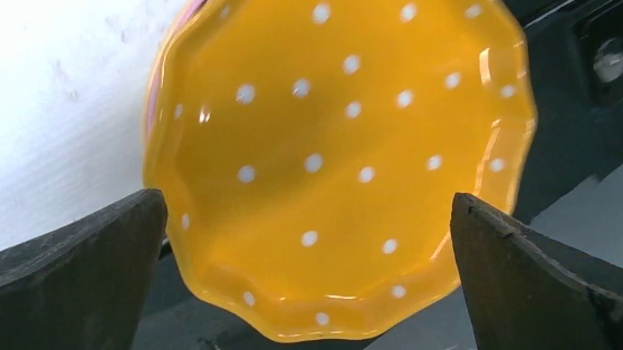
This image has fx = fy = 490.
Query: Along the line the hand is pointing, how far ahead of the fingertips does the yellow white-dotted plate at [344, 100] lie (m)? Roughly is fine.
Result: About 0.08 meters along the axis.
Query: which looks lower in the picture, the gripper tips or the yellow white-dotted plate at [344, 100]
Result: In the picture, the gripper tips appear lower than the yellow white-dotted plate at [344, 100].
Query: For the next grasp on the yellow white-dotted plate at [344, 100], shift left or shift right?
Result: Right for the yellow white-dotted plate at [344, 100].
